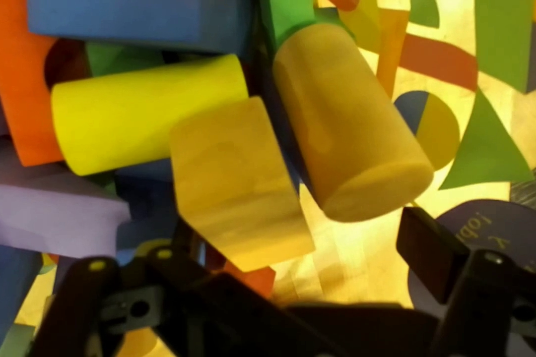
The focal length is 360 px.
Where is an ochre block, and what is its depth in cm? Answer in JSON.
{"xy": [234, 168], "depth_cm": 12.3}
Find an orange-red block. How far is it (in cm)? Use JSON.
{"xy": [23, 99], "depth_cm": 15.6}
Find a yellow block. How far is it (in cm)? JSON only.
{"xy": [144, 114], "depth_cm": 13.7}
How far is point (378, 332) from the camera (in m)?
0.085
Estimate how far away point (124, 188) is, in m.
0.175
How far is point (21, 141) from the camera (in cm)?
16.4
